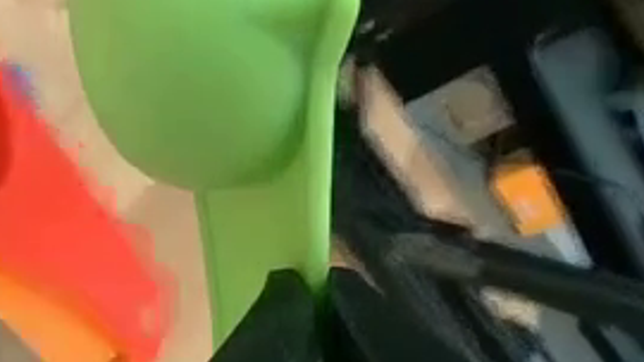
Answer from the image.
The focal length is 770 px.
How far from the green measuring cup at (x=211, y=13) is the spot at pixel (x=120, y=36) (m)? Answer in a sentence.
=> I get 0.015 m.
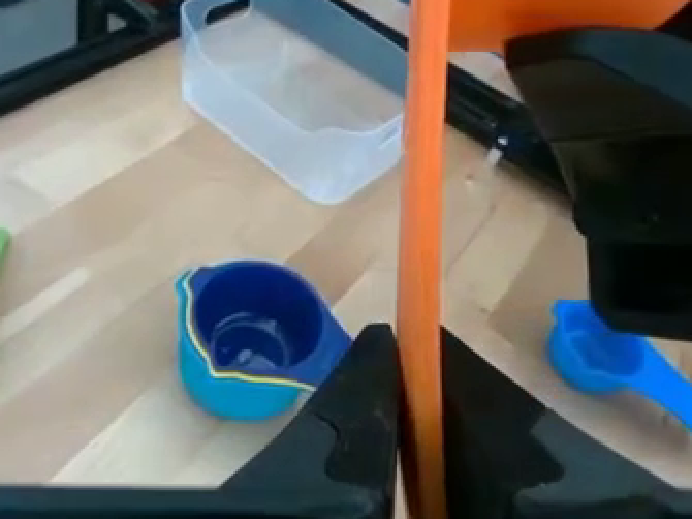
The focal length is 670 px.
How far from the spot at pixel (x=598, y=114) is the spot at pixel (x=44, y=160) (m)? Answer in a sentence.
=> I get 0.459 m.
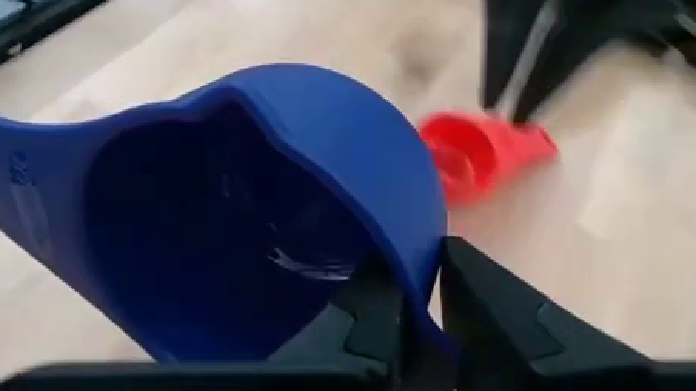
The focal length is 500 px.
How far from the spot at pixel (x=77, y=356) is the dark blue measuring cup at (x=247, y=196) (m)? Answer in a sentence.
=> I get 0.180 m.
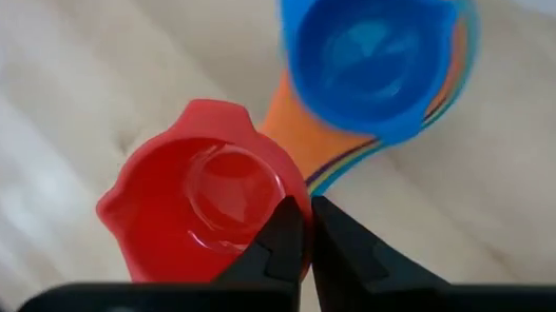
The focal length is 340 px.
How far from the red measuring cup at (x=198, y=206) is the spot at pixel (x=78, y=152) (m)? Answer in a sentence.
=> I get 0.197 m.
